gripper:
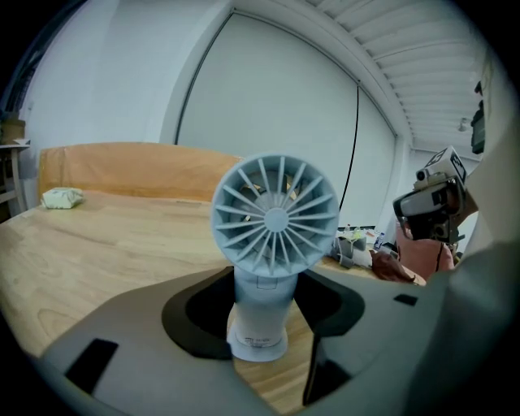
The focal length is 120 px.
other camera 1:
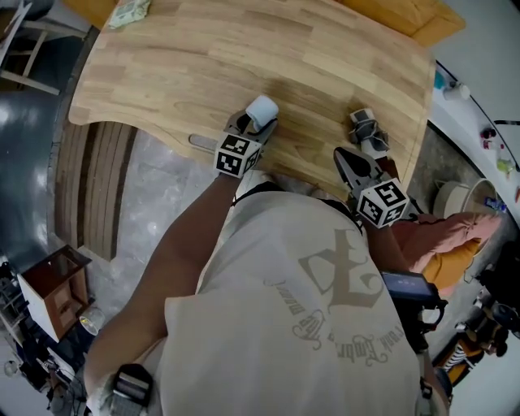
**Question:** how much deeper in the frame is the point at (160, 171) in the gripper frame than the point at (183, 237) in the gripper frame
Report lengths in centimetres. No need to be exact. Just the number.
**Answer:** 22

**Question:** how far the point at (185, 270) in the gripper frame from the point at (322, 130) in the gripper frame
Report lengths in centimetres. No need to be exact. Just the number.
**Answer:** 143

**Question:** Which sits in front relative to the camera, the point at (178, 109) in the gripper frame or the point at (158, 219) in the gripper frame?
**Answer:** point at (158, 219) in the gripper frame

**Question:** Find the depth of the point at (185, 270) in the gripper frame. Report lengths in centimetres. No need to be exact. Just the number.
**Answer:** 18

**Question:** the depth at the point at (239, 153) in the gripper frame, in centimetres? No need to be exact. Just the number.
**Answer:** 87

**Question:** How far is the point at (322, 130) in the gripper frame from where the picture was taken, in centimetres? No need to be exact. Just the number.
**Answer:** 104

